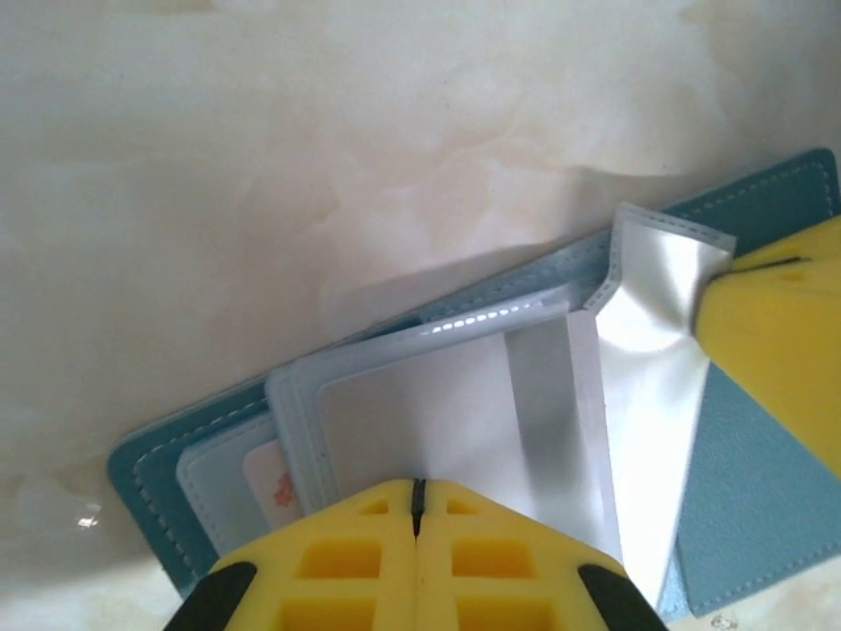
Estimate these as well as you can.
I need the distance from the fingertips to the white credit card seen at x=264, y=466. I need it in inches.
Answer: 1.1 in
